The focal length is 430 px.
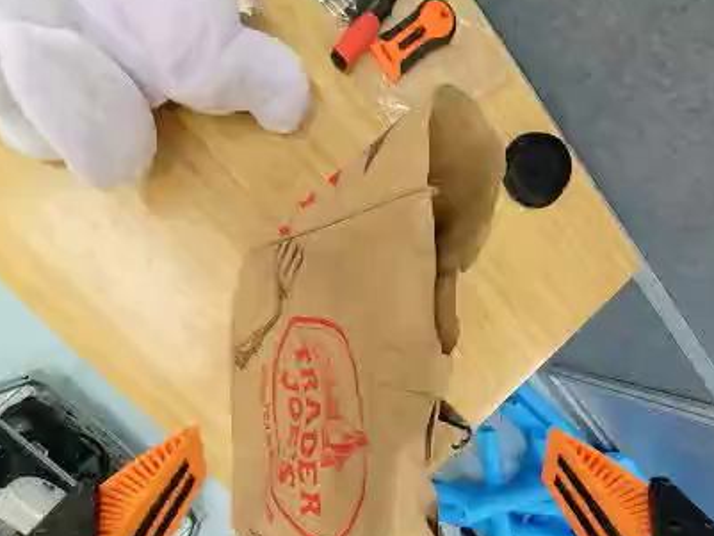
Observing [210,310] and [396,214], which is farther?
[210,310]

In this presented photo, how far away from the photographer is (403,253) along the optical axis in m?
0.218

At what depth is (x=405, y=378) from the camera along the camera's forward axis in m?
0.213

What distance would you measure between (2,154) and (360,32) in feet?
1.258

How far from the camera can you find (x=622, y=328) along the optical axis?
2.590ft

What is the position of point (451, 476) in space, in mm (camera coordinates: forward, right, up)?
(1243, 299, -659)

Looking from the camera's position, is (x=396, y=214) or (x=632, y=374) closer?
(x=396, y=214)

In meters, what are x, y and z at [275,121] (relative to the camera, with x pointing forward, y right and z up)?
(0.483, -0.084, 0.147)

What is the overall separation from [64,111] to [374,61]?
1.067 feet

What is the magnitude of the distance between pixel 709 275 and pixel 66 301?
785 mm

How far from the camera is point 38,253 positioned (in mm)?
457

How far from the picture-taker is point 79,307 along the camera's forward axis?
1.507 ft

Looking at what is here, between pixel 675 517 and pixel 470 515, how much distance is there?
108.5cm

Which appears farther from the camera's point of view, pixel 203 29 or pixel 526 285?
pixel 526 285

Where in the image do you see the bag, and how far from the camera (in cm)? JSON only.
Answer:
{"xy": [321, 435], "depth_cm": 31.8}

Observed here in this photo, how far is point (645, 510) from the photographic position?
0.111 meters

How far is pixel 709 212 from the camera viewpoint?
1.655 feet

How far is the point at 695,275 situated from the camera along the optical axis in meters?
0.574
